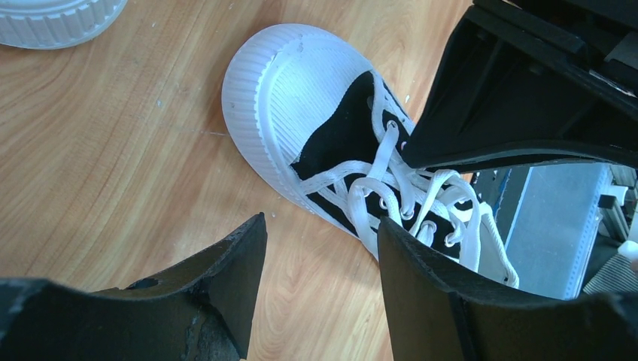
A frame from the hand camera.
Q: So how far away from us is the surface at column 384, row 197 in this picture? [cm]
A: The surface at column 384, row 197 is at a depth of 16.7 cm.
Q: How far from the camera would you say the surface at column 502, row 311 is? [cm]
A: From the viewpoint of this photo, the surface at column 502, row 311 is 4.7 cm away.
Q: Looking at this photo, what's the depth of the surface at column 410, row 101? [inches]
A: The surface at column 410, row 101 sits 10.6 in from the camera.
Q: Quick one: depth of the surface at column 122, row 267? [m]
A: The estimated depth of the surface at column 122, row 267 from the camera is 0.157 m.
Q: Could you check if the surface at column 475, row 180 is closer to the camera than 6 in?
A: No
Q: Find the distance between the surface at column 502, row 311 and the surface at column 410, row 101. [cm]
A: The direct distance between the surface at column 502, row 311 and the surface at column 410, row 101 works out to 24.2 cm.
